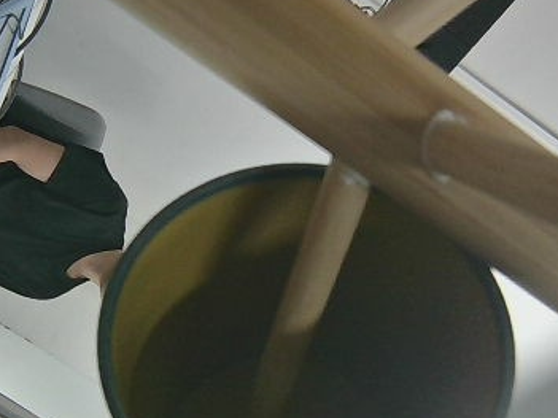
> distance camera the spot at pixel <302, 13>
The depth at the spot at pixel <302, 13> is 130 millimeters.
> How far is the thin peg at pixel <309, 270> from me, looking through this camera?
The distance from the camera to the thin peg at pixel <309, 270> comes out to 158 millimeters.
> closer to camera: the spot at pixel <258, 277> or the spot at pixel <522, 180>?
In the comparison between the spot at pixel <258, 277> and the spot at pixel <522, 180>, the closer to the camera is the spot at pixel <522, 180>.
> Please tell me the depth of the spot at pixel <414, 8> as seen from the camera.
The camera sees the spot at pixel <414, 8> at a depth of 149 millimeters.
